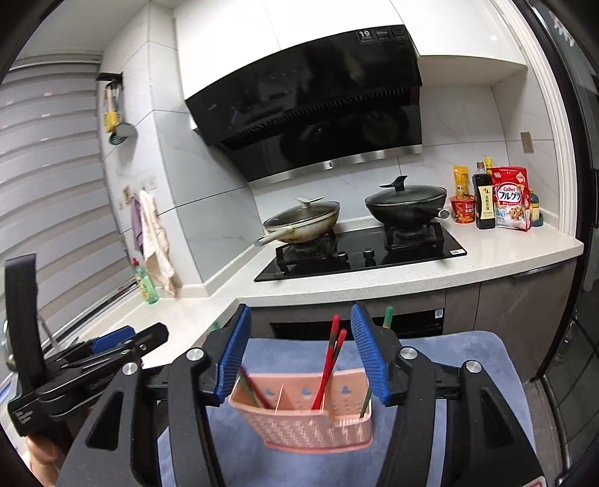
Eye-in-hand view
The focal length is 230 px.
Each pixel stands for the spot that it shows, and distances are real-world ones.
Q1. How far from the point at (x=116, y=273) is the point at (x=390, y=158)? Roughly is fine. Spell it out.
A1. one thousand four hundred eighteen millimetres

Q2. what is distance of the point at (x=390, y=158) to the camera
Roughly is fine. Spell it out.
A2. nine hundred ninety-two millimetres

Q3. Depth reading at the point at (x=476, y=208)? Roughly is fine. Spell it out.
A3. seven hundred thirty-six millimetres

